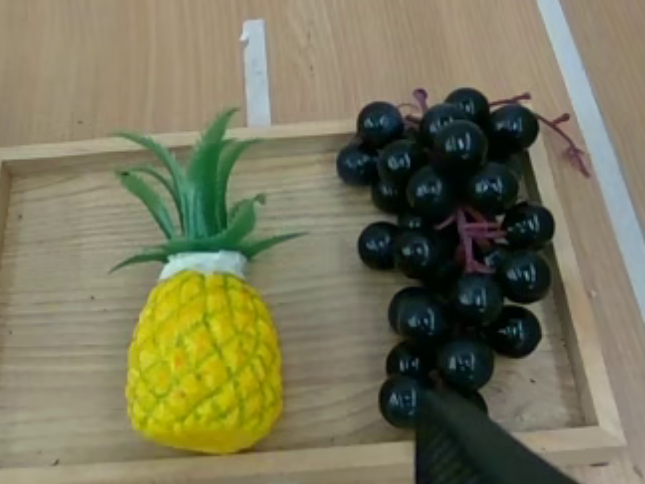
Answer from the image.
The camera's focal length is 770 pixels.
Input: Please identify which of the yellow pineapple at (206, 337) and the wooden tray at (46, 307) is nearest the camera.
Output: the yellow pineapple
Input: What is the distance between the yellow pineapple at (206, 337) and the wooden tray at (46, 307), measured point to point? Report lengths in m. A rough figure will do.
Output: 0.11 m
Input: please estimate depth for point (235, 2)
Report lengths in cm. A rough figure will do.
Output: 43 cm
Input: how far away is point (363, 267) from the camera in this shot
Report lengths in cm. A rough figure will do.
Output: 34 cm
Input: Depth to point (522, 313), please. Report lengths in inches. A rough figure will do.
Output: 12 in
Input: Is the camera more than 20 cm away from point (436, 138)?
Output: yes
